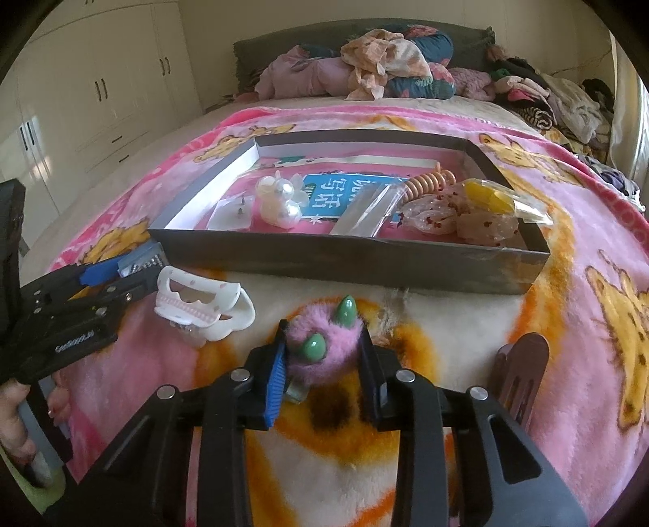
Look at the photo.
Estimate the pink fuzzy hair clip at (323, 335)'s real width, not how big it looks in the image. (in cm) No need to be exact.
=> 3 centimetres
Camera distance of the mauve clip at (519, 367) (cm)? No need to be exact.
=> 8 centimetres
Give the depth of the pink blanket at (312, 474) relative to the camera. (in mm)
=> 84 millimetres
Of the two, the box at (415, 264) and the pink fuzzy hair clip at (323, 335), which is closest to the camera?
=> the pink fuzzy hair clip
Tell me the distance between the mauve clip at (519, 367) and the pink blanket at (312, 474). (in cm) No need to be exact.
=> 11 centimetres
